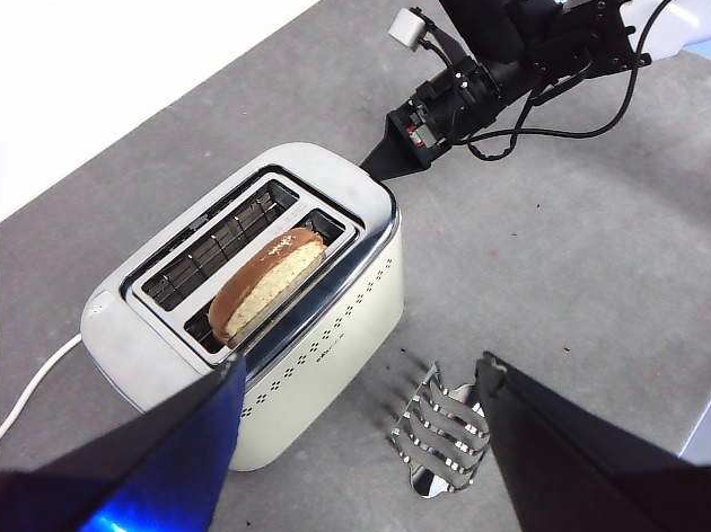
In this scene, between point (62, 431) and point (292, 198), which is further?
point (62, 431)

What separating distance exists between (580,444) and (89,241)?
0.69 m

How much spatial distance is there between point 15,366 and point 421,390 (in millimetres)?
452

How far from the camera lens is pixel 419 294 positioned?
0.57 meters

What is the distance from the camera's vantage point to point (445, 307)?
1.840 feet

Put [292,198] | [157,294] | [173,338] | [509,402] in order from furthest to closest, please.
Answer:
1. [292,198]
2. [157,294]
3. [173,338]
4. [509,402]

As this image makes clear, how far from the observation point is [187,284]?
42.1cm

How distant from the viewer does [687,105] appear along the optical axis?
68.1 centimetres

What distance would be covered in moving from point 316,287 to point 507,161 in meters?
0.39

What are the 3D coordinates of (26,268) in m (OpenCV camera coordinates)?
(-0.411, 0.004, 0.649)

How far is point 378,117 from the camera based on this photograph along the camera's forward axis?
28.76 inches

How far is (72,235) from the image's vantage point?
26.30 inches

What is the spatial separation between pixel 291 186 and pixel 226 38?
1.604ft

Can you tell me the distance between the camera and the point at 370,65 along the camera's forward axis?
2.605 feet

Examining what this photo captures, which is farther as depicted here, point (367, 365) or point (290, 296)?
point (367, 365)

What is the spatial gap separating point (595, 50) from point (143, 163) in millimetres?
577

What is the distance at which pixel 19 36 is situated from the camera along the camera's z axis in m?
0.59

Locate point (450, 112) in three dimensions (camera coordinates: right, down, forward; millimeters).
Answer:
(91, -148, 490)

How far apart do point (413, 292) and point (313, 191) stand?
0.20 m

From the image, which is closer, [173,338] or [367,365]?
[173,338]

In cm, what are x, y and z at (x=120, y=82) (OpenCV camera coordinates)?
(-32.0, -25.0, 70.8)

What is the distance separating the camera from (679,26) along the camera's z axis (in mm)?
398

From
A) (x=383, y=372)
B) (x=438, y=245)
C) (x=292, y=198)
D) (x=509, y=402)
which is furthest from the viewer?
(x=438, y=245)
